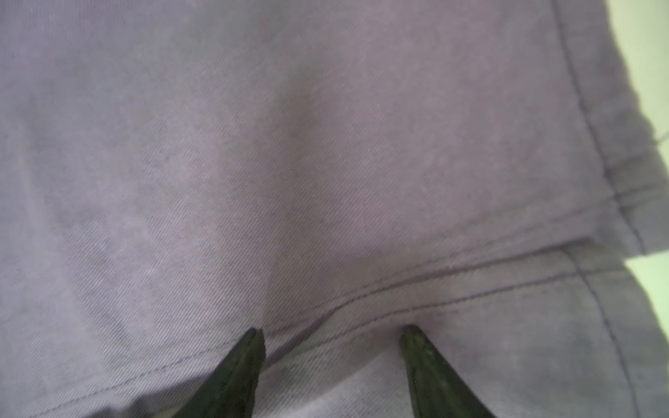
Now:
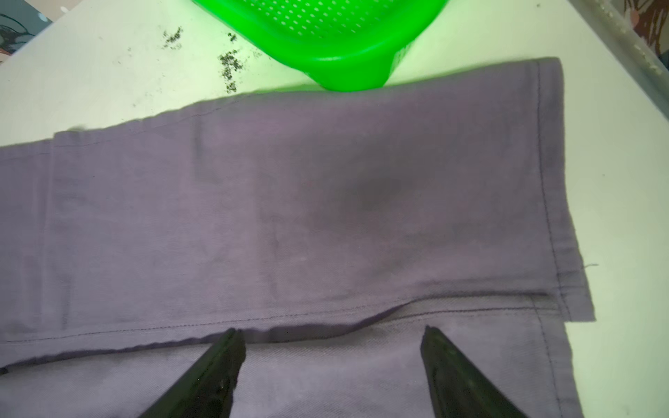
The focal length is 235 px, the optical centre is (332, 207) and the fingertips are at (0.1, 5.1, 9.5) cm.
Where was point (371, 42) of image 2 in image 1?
out of view
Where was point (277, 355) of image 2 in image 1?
out of view
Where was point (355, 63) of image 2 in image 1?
out of view
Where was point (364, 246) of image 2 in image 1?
[242, 220]
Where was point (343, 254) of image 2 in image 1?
[211, 244]
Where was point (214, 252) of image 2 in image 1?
[16, 298]
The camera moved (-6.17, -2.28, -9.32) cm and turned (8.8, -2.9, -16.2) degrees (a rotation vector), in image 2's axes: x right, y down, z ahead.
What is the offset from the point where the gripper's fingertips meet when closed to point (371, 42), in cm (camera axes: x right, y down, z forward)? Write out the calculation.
Match in image 1: out of view, so can't triangulate
Depth ≈ 11.5 cm
Right of the camera ≈ 1.9 cm
Down from the camera ≈ -7.5 cm
From the fingertips = (right, down, depth) − fingertips = (1.9, -7.5, 11.5) − (0.1, 5.1, 9.5) = (1.8, -12.6, 2.0) cm
Between the fingers? no
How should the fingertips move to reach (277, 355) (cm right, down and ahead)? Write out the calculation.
Match in image 1: out of view, so can't triangulate
Depth ≈ 19.5 cm
Right of the camera ≈ -4.6 cm
Down from the camera ≈ 11.6 cm
From the fingertips = (right, down, depth) − fingertips = (-4.6, 11.6, 19.5) − (0.1, 5.1, 9.5) = (-4.7, 6.5, 10.0) cm
Between the fingers? no
